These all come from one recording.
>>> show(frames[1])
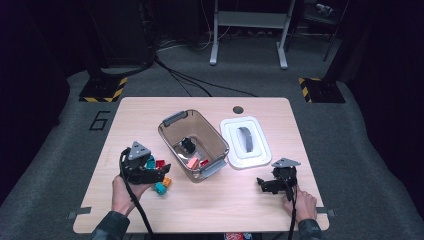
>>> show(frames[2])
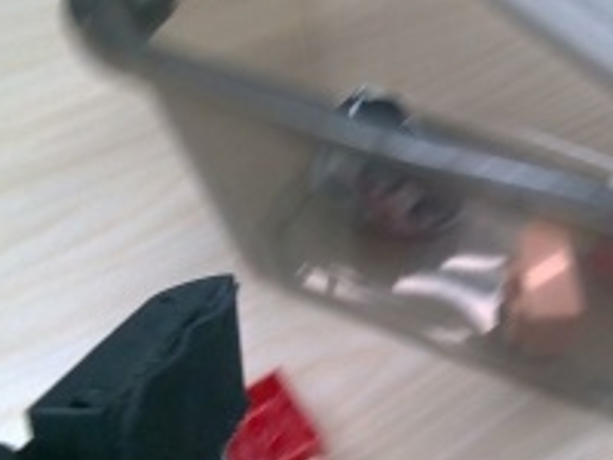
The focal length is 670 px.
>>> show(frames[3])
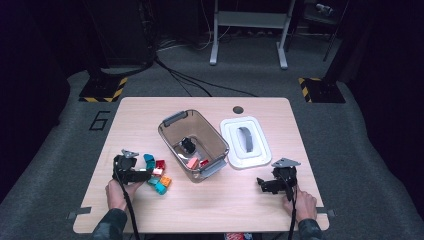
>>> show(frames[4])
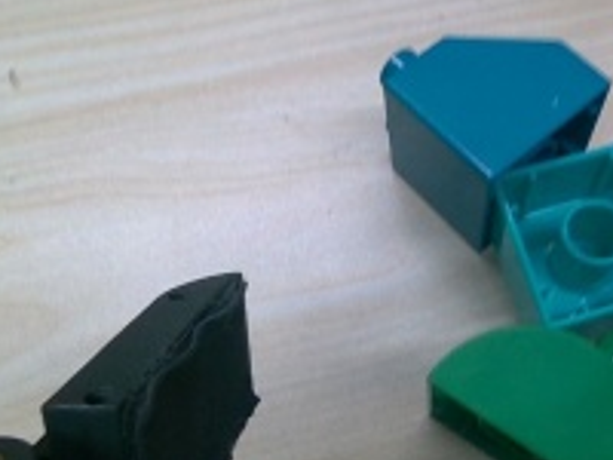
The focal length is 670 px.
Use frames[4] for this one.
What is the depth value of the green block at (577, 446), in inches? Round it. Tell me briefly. 4 in from the camera.
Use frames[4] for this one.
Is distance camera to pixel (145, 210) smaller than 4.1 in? no
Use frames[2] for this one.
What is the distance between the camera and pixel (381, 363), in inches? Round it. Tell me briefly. 10 in, roughly.
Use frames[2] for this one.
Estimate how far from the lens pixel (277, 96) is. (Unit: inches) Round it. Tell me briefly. 7 in.
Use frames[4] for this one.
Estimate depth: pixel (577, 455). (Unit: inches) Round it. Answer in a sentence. The camera is 4 in from pixel (577, 455).
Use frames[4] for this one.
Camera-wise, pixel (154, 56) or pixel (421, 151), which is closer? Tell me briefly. Going with pixel (421, 151).
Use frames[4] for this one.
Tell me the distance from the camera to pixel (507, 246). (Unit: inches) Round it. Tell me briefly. About 5 in.
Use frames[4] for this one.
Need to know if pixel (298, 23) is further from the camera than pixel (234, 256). yes
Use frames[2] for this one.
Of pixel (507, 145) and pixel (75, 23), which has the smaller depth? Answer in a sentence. I'd say pixel (75, 23).
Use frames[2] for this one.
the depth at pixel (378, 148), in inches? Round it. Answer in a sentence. It's 6 in away.
